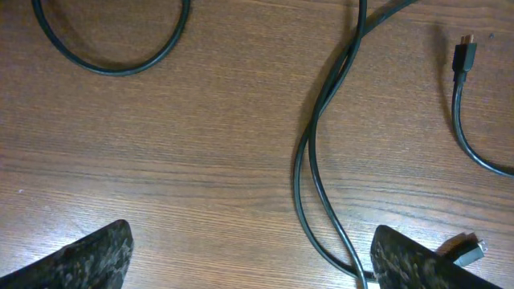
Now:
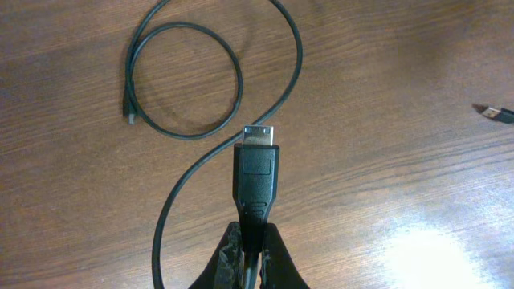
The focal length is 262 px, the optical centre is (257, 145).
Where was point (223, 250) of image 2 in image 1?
on the gripper
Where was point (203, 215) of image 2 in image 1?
[179, 162]
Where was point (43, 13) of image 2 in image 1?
out of view
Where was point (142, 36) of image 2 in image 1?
out of view
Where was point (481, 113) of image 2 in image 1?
out of view
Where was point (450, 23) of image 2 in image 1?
out of view
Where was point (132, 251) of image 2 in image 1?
[70, 171]
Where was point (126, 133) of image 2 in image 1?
[115, 10]
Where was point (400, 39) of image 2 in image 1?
out of view
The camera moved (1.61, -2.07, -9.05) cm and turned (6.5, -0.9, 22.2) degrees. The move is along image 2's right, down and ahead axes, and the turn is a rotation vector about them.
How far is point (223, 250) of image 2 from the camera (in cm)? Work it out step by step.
Same point in image 1: it moves with the camera, so can't triangulate
Depth ≈ 6.9 cm
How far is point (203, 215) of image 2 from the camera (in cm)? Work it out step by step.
Same point in image 1: (179, 162)
Lens distortion: small
Corrected for the turn = (179, 162) rotated by (-6.5, 0.9, -22.2) degrees = (200, 219)
Parallax in y = 219 − 215 = 4 px, too small to triangulate
Depth ≈ 31.2 cm
